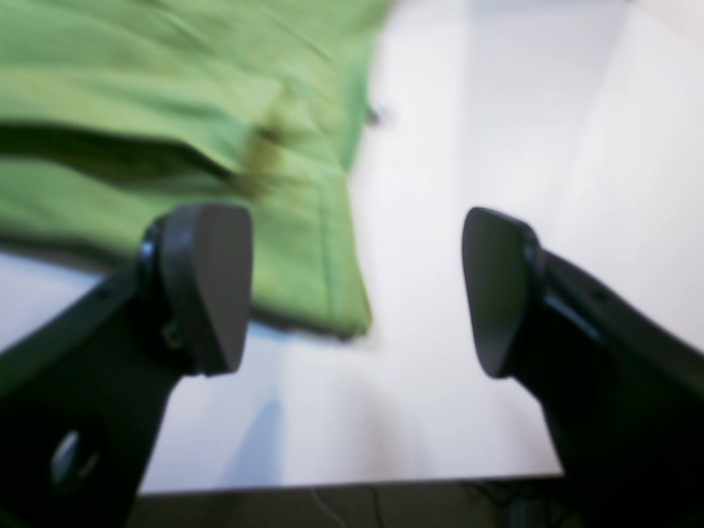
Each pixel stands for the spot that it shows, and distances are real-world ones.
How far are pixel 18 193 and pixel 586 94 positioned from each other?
0.341 m

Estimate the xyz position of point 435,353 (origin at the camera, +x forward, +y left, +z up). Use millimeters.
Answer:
(217, -46, -48)

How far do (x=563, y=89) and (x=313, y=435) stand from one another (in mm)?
280

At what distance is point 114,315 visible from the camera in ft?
0.225

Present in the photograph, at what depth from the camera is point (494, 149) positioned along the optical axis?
251 millimetres

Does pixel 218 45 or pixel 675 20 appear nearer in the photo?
pixel 218 45

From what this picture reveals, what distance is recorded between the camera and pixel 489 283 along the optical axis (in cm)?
8.9

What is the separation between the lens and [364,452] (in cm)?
19.6

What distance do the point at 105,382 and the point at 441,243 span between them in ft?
0.619

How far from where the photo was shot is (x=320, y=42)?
8.44 inches

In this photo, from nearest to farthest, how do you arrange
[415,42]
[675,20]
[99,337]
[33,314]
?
[99,337]
[33,314]
[415,42]
[675,20]

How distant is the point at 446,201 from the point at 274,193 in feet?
0.331

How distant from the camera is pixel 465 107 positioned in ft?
0.813

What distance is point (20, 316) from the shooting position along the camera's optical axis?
16.0 centimetres

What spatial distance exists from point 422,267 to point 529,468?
0.430 feet

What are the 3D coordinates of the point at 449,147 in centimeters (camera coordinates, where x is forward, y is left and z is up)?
(23.9, -5.8, 7.0)

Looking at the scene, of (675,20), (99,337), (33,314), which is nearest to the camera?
(99,337)

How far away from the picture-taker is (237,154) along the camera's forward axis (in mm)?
180

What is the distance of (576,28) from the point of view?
11.64 inches

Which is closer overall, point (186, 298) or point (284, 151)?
point (186, 298)

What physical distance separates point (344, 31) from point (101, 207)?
15.5 cm

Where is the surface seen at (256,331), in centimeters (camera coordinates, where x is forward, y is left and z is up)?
(18.8, 4.4, -3.1)

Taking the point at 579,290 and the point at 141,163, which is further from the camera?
the point at 141,163
